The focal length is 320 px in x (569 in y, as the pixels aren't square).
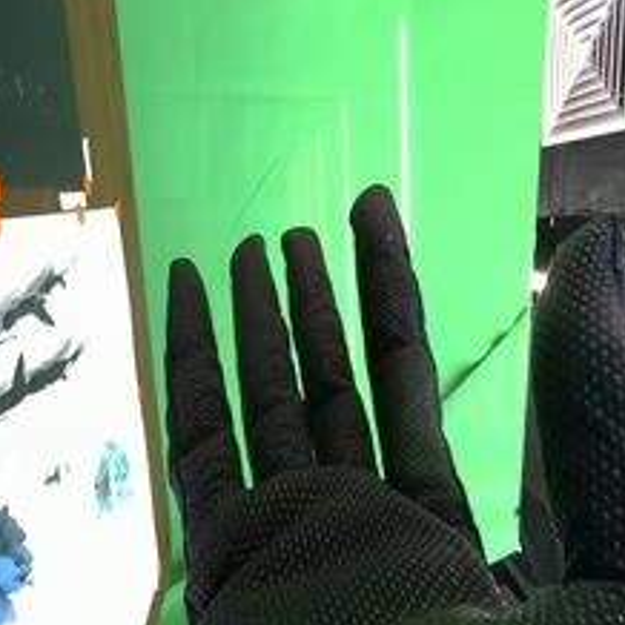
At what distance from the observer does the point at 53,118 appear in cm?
34.9

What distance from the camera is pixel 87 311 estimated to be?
392mm

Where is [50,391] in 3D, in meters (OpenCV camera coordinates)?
(-0.260, 0.044, 0.318)

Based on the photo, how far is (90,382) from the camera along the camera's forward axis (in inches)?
15.22

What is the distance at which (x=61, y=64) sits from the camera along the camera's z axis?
366 millimetres

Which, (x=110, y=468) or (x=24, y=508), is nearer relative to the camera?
(x=24, y=508)

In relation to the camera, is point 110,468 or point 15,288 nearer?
point 15,288

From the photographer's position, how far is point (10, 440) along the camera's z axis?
10.56 inches

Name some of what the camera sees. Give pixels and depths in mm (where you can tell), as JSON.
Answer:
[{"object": "pale blue flower", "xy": [113, 477], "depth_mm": 423}, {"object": "deeper blue flower", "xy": [7, 554]}]

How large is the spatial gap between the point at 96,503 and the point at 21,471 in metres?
0.116

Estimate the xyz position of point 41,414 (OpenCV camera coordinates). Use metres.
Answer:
(-0.257, 0.054, 0.305)

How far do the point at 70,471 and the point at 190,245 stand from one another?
0.904 feet

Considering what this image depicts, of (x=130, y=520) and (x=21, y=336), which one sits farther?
(x=130, y=520)

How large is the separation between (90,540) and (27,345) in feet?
0.483

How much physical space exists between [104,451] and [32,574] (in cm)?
13.3

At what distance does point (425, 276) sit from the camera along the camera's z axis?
63.4cm

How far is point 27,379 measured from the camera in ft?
0.952

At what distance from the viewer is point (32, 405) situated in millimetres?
295
